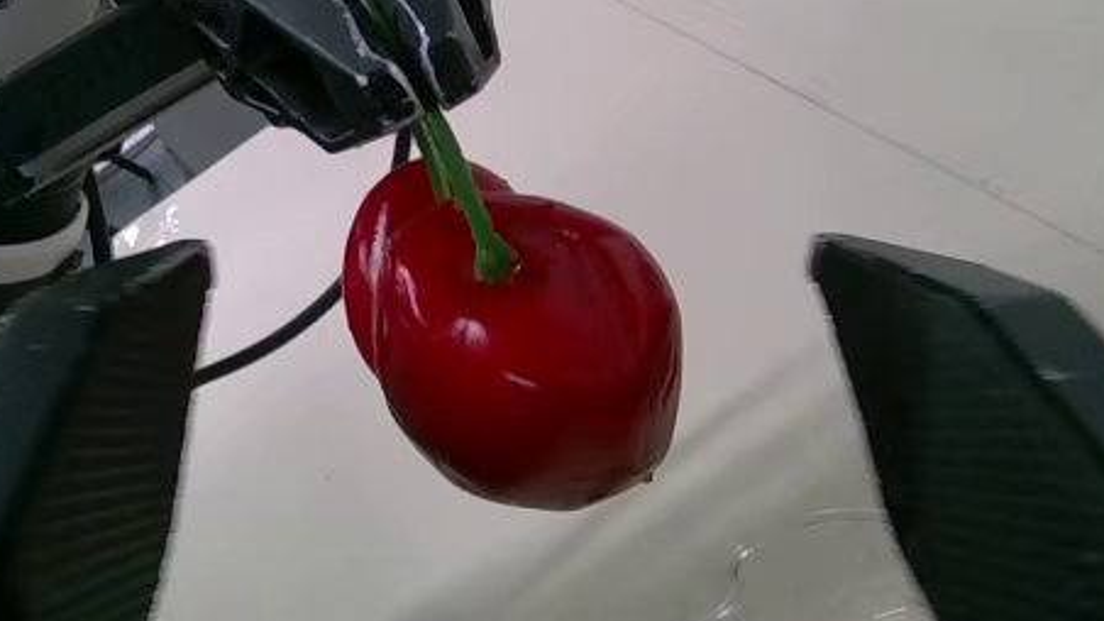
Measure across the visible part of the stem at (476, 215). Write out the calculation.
Physical size ≈ 1.8 cm
Opposite edges: (435, 111), (502, 279)
Size in pixels = sqrt((502 - 435)^2 + (279 - 111)^2) = 181 px
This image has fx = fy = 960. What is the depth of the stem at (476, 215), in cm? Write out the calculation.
Depth = focal length * physical size / size in pixels = 960 * 1.8 / 181 = 9.5 cm
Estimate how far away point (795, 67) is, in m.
0.471
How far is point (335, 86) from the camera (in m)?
0.100
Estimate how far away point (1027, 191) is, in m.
0.348
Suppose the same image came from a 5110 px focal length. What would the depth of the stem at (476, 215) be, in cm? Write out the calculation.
Depth = focal length * physical size / size in pixels = 5110 * 1.8 / 181 = 50.8 cm
